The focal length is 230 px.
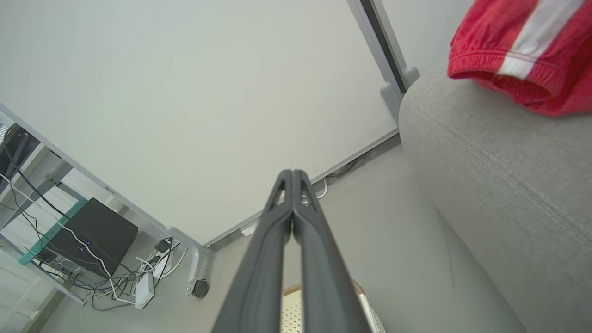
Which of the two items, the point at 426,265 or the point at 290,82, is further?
the point at 290,82

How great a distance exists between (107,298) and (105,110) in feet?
4.64

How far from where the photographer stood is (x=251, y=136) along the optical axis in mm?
727

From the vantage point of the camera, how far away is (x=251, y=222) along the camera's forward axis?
93.7 centimetres

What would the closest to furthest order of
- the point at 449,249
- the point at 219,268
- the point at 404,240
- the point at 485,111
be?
the point at 485,111 < the point at 449,249 < the point at 404,240 < the point at 219,268

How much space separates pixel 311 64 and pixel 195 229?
0.77 m

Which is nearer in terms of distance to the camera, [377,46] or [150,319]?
[377,46]

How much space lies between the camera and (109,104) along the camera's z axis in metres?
0.64

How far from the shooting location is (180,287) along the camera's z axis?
1001mm

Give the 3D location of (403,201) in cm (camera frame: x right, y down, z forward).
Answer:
(30.9, 10.3, 63.7)

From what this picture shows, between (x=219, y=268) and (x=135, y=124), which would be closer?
(x=135, y=124)

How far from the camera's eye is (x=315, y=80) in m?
0.65

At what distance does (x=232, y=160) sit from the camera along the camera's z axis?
2.513 ft

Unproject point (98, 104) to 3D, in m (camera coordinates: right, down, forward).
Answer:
(-0.570, -0.176, 0.638)

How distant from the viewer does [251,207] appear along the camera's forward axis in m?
0.89

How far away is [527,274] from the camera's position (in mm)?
192

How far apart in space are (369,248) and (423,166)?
1.047 feet

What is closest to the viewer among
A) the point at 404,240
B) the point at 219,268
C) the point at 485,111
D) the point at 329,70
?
the point at 485,111

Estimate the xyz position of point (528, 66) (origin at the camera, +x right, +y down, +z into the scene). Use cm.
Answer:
(18.1, -7.6, 16.3)

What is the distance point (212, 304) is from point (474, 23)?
99.6 cm

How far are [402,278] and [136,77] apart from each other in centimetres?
85.1

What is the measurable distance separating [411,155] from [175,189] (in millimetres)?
768

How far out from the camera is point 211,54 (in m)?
0.59
